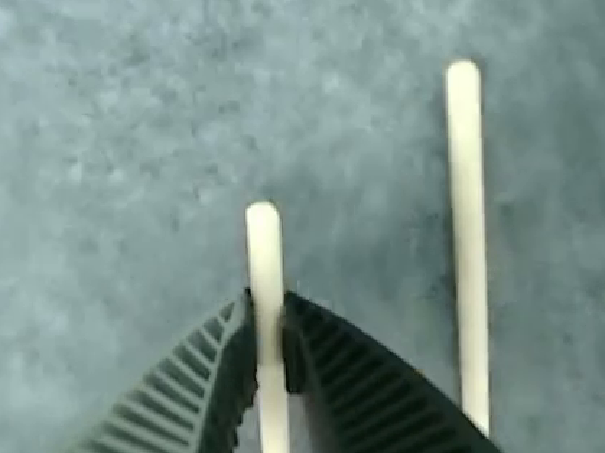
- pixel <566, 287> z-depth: 6.1 inches
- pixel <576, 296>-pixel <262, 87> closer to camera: Pixel <262, 87>
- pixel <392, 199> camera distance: 5.6 inches
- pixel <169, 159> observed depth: 5.3 inches
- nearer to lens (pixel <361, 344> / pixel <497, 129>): Pixel <361, 344>
